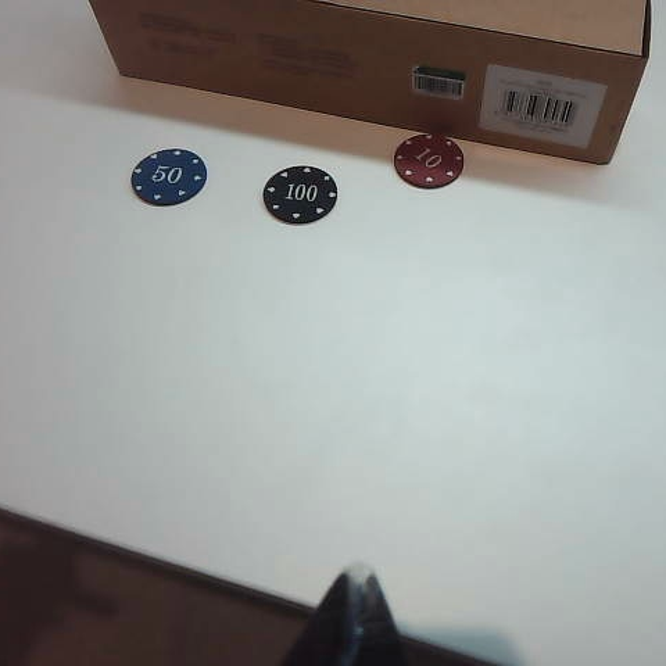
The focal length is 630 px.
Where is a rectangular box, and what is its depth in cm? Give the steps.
Position in the image: (366, 63)
Endpoints: (158, 82), (640, 82)
Apparent size = 640 - 158 = 482 px
True size ≈ 26.8 cm
Depth = focal length × true size / apparent size = 630 × 26.8 / 482 = 35.0 cm
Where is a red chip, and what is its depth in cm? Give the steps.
Position in the image: (428, 160)
Endpoints: (394, 160), (462, 160)
Apparent size = 462 - 394 = 68 px
True size ≈ 3.7 cm
Depth = focal length × true size / apparent size = 630 × 3.7 / 68 = 34.3 cm
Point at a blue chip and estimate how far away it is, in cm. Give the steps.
Position in the image: (169, 175)
Endpoints: (131, 177), (206, 177)
Apparent size = 206 - 131 = 75 px
True size ≈ 3.9 cm
Depth = focal length × true size / apparent size = 630 × 3.9 / 75 = 32.8 cm
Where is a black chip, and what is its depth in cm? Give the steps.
Position in the image: (301, 194)
Endpoints: (262, 194), (336, 194)
Apparent size = 336 - 262 = 74 px
True size ≈ 3.8 cm
Depth = focal length × true size / apparent size = 630 × 3.8 / 74 = 32.4 cm
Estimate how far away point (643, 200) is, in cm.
33.5
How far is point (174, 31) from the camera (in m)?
0.341
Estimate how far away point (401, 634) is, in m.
0.227
